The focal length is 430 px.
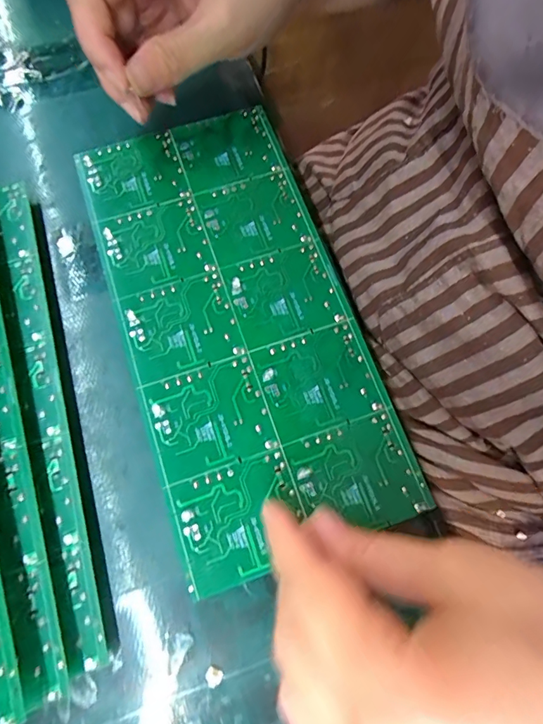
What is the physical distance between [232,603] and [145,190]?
20.1 cm

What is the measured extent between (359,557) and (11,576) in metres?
0.13

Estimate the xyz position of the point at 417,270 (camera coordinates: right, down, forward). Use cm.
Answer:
(9.4, -5.9, 27.8)

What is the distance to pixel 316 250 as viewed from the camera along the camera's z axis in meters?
0.22

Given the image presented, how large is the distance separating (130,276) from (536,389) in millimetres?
231

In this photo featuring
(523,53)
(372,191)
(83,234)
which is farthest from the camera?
(372,191)

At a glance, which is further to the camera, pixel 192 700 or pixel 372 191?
pixel 372 191

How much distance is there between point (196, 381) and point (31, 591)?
0.10m

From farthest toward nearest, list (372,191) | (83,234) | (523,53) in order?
(372,191) → (83,234) → (523,53)

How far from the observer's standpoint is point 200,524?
0.18m

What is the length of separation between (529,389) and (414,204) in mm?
138

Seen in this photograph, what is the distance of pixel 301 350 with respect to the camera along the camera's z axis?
205 millimetres

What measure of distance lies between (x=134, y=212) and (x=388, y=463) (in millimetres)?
174

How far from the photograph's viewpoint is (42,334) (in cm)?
19.9

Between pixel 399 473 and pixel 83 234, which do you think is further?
pixel 83 234

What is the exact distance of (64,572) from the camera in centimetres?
17.3

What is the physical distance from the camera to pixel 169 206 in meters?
0.22

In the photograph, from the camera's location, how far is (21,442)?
7.02 inches

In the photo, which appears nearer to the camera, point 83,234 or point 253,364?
point 253,364

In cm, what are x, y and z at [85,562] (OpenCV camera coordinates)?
(-7.5, 8.1, 17.6)

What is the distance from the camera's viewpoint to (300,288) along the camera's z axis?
0.21 metres

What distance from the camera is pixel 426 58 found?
0.66 m

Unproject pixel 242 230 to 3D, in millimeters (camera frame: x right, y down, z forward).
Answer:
(-15, -68, 220)
